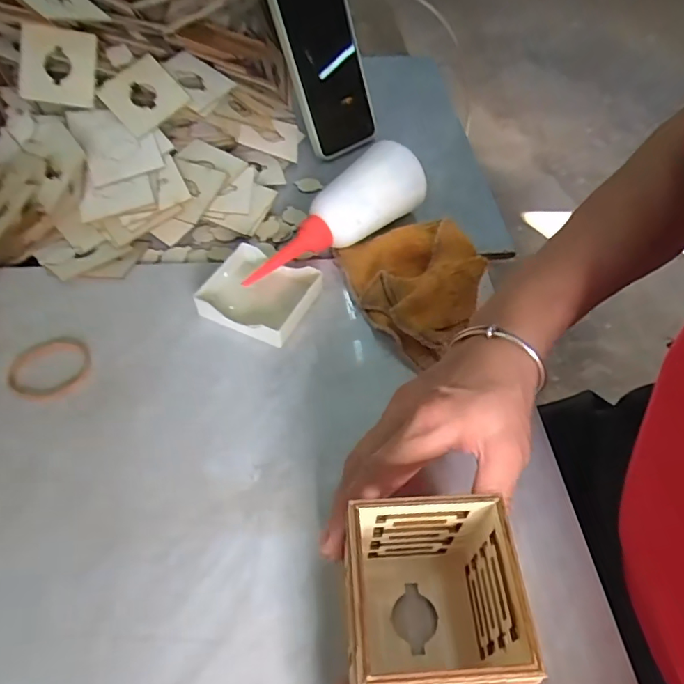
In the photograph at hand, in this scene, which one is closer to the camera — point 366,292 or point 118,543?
point 118,543

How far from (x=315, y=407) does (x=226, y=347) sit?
89 millimetres

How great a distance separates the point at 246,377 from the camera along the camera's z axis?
365mm

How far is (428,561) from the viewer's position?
0.278 metres

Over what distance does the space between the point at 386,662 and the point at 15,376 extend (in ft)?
0.972

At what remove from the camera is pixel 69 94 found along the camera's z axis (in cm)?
47.2

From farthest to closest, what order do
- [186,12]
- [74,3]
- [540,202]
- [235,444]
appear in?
1. [540,202]
2. [186,12]
3. [74,3]
4. [235,444]

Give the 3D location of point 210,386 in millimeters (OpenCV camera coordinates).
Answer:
(-91, 31, 358)

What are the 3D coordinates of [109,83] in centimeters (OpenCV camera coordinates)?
(-21.9, -24.3, 48.5)

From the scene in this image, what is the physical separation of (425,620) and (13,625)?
20.7 centimetres

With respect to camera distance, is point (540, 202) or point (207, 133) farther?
point (540, 202)

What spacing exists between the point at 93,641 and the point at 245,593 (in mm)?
76

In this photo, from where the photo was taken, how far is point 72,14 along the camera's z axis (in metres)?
0.450

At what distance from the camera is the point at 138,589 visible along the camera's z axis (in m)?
0.273

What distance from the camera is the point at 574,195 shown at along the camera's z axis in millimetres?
1687

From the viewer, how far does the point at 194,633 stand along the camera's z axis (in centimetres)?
26.1

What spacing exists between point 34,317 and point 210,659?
0.282m

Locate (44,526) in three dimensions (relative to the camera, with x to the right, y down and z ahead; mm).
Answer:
(-168, 104, 291)

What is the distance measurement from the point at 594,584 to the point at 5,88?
0.667 metres

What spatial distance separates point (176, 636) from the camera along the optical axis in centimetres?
26.0

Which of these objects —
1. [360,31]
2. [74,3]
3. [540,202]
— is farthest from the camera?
[540,202]

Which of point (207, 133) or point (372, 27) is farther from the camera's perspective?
point (372, 27)

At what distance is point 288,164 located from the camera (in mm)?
536
